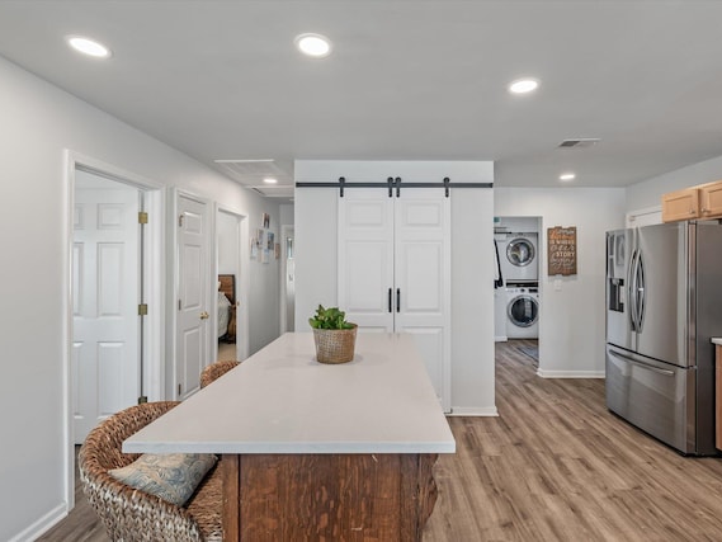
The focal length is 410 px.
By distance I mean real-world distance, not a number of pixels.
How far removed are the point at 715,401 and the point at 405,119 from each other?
9.81 feet

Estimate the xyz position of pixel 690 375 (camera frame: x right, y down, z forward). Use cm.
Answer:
(240, 76, 290)

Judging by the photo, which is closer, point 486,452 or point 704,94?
point 704,94

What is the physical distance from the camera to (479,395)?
3.83 meters

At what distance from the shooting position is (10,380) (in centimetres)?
201

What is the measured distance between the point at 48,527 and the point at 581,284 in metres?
5.43

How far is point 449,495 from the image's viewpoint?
8.01 ft

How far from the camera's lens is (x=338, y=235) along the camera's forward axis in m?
3.81

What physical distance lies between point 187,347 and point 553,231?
441cm

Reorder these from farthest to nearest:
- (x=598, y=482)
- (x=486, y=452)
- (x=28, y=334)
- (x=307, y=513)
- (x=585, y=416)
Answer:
(x=585, y=416) > (x=486, y=452) > (x=598, y=482) > (x=28, y=334) > (x=307, y=513)

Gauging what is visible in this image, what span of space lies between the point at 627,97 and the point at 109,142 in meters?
3.24

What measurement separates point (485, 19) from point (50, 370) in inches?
108

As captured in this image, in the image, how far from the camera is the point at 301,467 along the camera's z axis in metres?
1.06

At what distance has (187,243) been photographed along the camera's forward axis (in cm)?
370

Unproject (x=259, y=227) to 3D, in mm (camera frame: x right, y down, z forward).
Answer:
(-1427, -607, 5771)

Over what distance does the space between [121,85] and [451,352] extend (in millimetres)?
3208

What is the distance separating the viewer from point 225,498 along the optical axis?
1057 millimetres

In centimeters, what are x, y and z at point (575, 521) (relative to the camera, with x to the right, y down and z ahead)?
(116, 135, 217)

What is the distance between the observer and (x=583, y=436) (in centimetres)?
329

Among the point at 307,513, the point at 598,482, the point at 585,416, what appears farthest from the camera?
the point at 585,416

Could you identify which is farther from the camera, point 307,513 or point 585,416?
point 585,416

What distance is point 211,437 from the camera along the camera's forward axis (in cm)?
103
